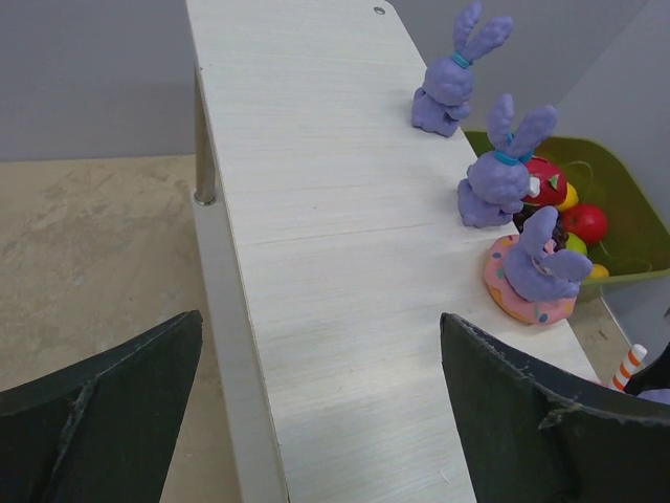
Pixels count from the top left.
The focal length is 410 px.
**How far do you reckon point (82, 228) is from point (259, 182)?
[a] 0.66m
[b] 1.00m
[c] 0.44m
[d] 0.29m**
[c]

**Work out whether point (229, 169) or point (82, 228) is the more distant one.
[a] point (229, 169)
[b] point (82, 228)**
[b]

**Now determine: point (322, 334) or point (385, 132), which is farther from the camera?
[a] point (322, 334)
[b] point (385, 132)**
[b]

**Depth check: which is nearer the camera, point (523, 209) or point (259, 182)?
[a] point (259, 182)
[b] point (523, 209)**
[a]

**depth of point (177, 151)
[a] 0.66m
[b] 1.32m**
[a]

**What is the distance between point (385, 132) and point (322, 334), measured point to point?
[a] 0.10m
[b] 0.29m
[c] 0.06m
[d] 0.17m**
[d]

